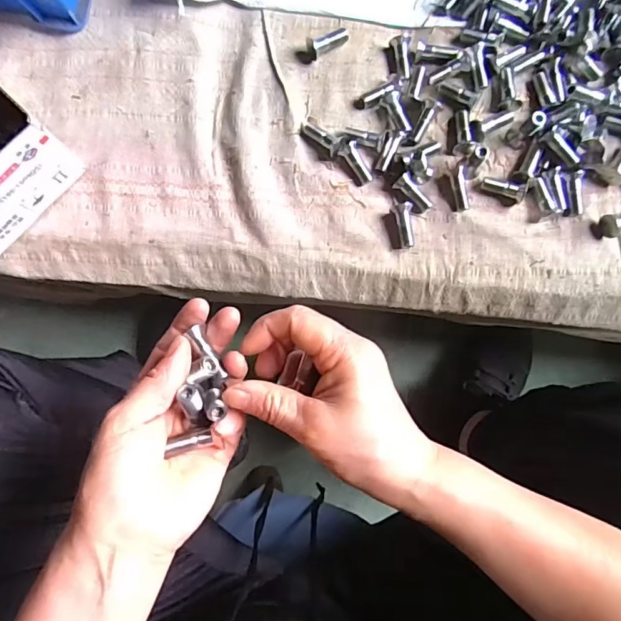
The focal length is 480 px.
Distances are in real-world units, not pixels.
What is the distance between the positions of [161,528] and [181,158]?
0.963 ft

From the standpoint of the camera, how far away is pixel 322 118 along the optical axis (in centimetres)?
40.7

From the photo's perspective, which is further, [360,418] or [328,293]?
[328,293]

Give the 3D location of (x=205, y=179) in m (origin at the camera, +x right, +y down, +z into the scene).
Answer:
(-0.089, -0.112, 0.405)

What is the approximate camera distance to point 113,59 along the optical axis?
415 mm

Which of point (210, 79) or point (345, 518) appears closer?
point (210, 79)

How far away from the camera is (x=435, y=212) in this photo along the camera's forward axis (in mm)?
397

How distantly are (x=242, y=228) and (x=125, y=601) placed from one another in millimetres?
267

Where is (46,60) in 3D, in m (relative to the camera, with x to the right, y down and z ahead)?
(-0.235, -0.223, 0.422)

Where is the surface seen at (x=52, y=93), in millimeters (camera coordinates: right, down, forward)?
(-227, -191, 418)

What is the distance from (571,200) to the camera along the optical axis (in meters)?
0.392

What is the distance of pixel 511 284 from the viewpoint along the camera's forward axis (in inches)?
15.54

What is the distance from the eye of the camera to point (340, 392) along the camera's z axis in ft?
0.799

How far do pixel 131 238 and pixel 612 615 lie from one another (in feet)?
1.295

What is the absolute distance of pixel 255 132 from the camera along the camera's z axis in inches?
15.99

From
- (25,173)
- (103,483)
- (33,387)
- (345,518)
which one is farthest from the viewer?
(345,518)

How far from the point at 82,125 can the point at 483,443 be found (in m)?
0.506

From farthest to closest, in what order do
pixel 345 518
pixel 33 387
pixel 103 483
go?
pixel 345 518
pixel 33 387
pixel 103 483

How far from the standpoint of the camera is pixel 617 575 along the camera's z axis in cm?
22.6

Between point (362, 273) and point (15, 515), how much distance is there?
30.9 centimetres

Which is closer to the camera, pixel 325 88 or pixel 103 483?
pixel 103 483

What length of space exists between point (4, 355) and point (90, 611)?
0.241 meters

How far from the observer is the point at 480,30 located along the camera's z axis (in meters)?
0.401
